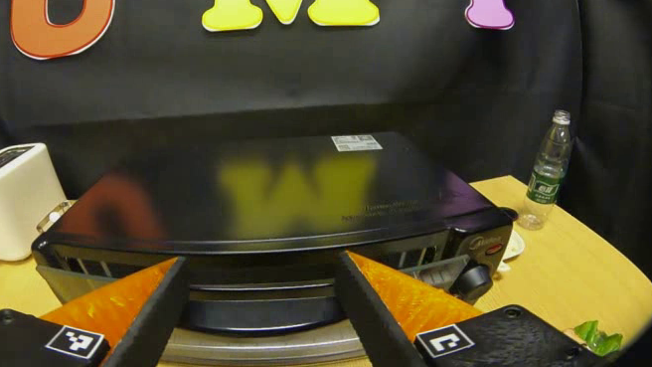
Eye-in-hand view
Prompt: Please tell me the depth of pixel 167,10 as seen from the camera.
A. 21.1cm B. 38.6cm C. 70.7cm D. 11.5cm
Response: B.

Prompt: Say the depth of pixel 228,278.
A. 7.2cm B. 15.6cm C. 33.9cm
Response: B.

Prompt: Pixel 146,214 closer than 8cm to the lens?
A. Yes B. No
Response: B.

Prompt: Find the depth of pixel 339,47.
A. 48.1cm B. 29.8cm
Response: A.

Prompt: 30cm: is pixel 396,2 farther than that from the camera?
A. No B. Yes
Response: B.

